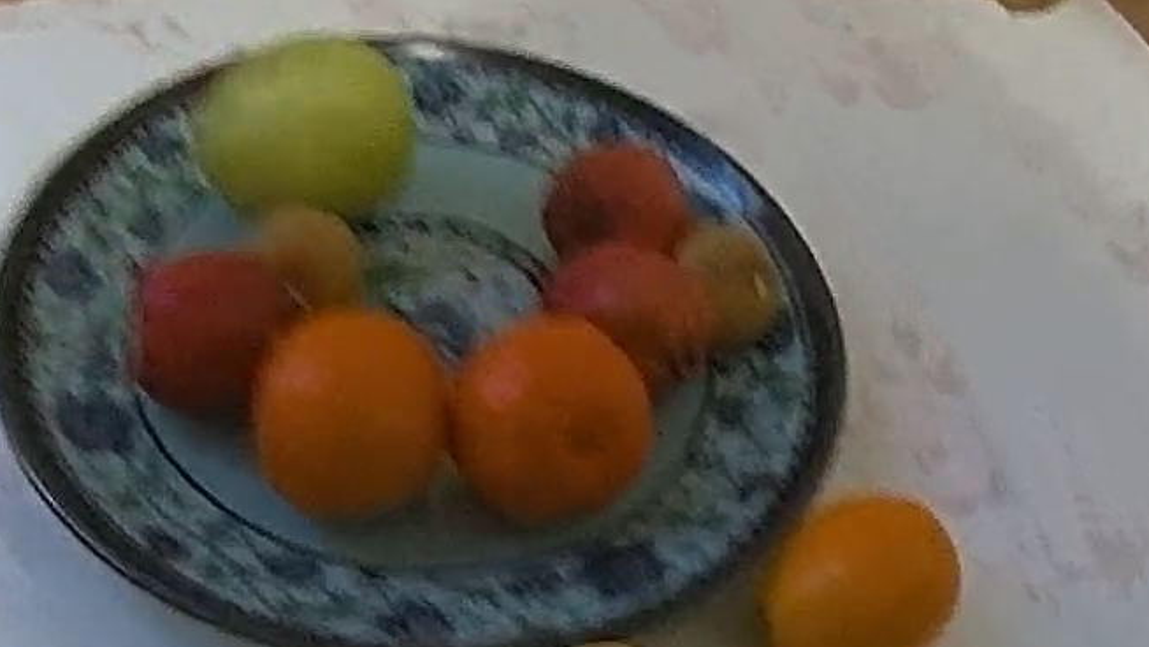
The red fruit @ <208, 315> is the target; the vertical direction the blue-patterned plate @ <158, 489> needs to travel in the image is up.
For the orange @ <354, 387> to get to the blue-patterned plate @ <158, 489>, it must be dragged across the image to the left.
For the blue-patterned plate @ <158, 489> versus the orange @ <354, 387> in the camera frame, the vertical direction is down.
